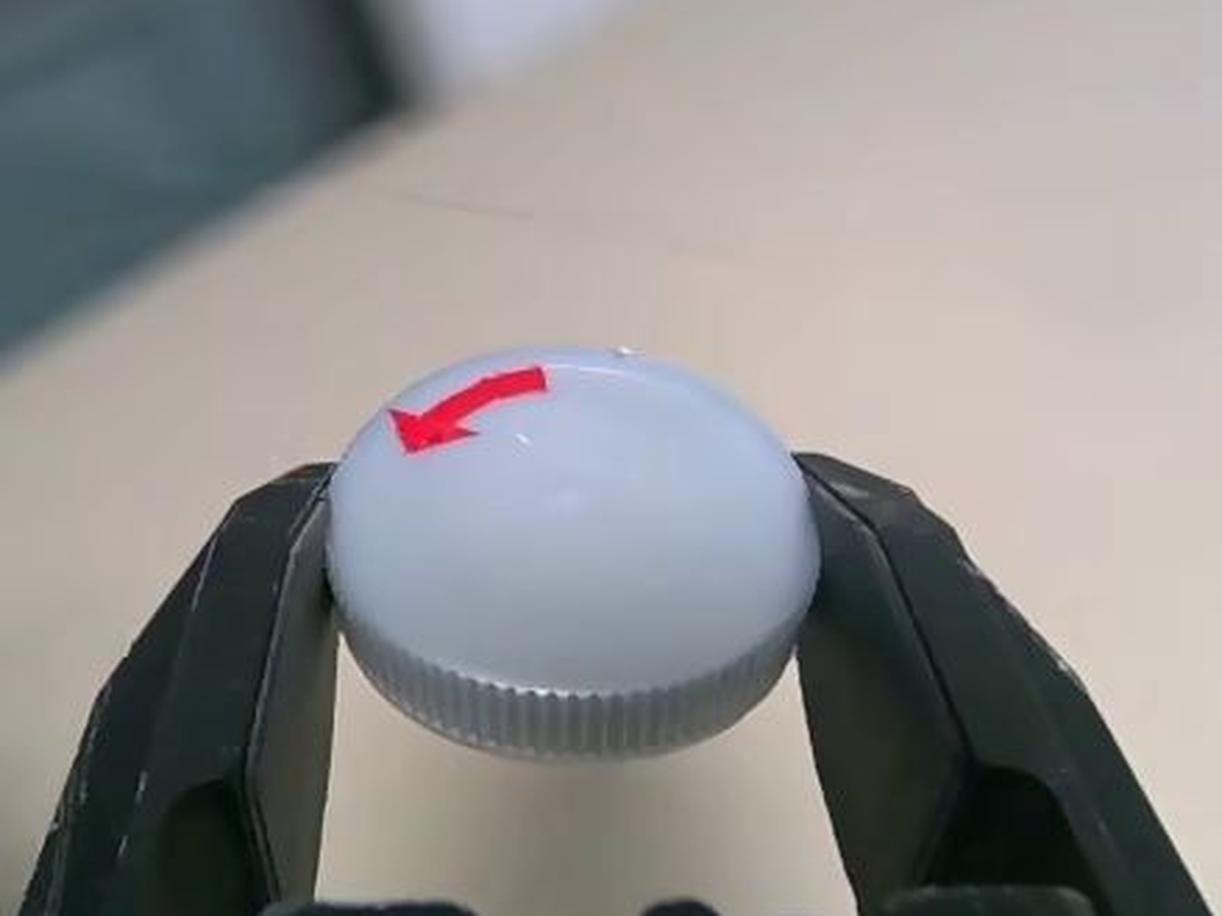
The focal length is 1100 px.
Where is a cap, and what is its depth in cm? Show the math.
Location: (572, 552)
Endpoints: (327, 554), (819, 554)
Apparent size = 819 - 327 = 492 px
Real size ~ 4.9 cm
Depth = focal length * real size / apparent size = 1100 * 4.9 / 492 = 11.0 cm
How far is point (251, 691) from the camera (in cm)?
8.6
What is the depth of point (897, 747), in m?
0.090
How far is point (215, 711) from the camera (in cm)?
8.4
